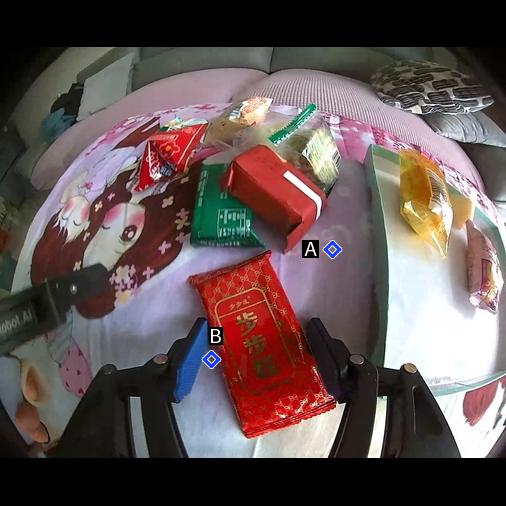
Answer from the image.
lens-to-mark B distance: 4.5 inches
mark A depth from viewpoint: 5.5 inches
